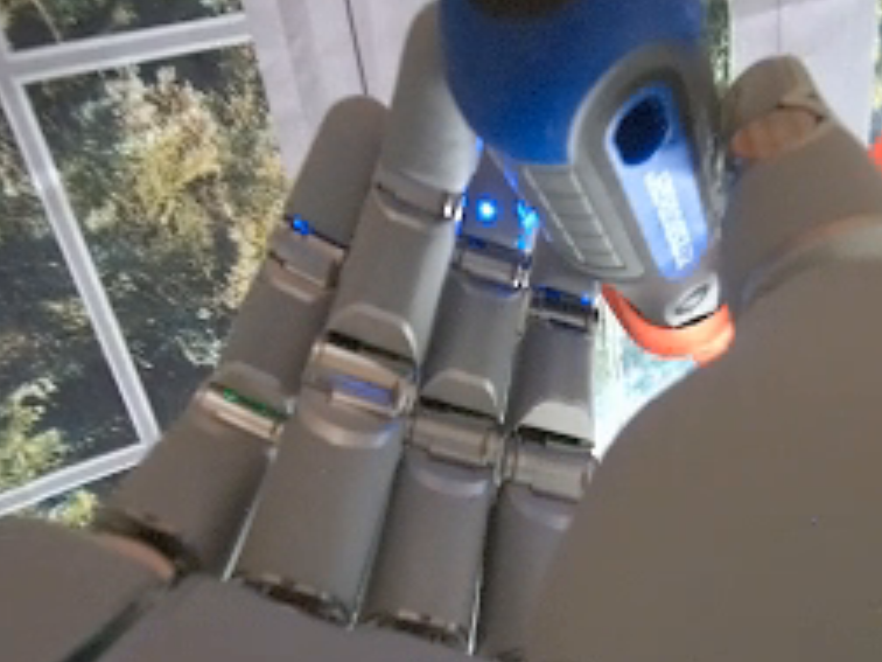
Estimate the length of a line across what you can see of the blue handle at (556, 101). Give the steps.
True size ≈ 2.9 cm
Edge pixels: (465, 113), (711, 81)
Size in pixels = √((711 − 465)² + (113 − 81)²) = 248 px
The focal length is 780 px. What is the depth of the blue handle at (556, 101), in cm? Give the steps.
Depth = focal length × true size ÷ size in pixels = 780 × 2.9 ÷ 248 = 9.1 cm
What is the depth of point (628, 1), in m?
0.08
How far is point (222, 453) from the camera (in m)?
0.11
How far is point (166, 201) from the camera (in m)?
0.42
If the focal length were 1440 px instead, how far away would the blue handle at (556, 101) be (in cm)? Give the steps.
Depth = focal length × true size ÷ size in pixels = 1440 × 2.9 ÷ 248 = 16.8 cm
